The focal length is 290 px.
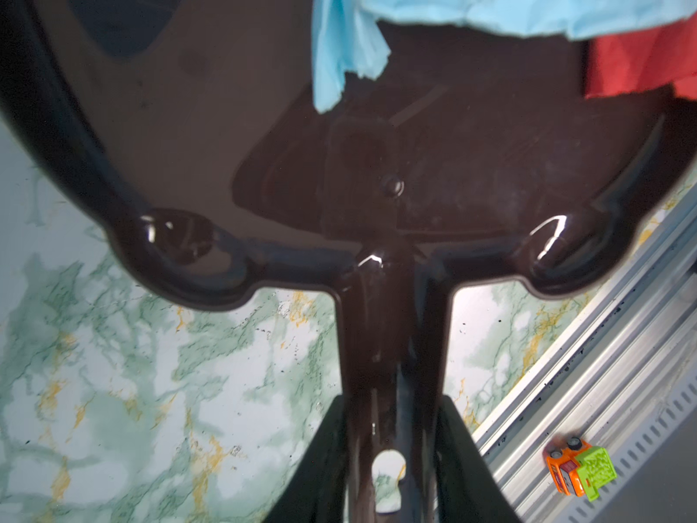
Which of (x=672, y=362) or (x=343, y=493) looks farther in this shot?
(x=672, y=362)

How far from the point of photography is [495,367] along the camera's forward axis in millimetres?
252

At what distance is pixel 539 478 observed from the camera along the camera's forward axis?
0.914ft

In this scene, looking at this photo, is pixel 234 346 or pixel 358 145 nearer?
pixel 358 145

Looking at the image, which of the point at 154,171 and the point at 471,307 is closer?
the point at 154,171

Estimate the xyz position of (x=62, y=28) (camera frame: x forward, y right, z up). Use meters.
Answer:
(0.067, -0.058, 0.045)

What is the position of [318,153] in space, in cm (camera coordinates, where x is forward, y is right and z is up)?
(7.1, -0.7, 2.5)

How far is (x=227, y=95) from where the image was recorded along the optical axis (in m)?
0.070

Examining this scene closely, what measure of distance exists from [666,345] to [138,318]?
46.3cm

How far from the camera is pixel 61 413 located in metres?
0.256

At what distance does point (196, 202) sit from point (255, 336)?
18.3 centimetres

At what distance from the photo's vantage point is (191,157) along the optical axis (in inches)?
2.93

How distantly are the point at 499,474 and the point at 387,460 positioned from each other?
0.290 metres

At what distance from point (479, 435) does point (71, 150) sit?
1.048ft

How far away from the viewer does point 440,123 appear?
0.217 ft

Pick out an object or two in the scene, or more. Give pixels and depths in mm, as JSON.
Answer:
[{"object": "dark brown dustpan", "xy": [406, 157], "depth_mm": 69}]

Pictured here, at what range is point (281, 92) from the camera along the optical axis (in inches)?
2.68

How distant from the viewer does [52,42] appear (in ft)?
0.223
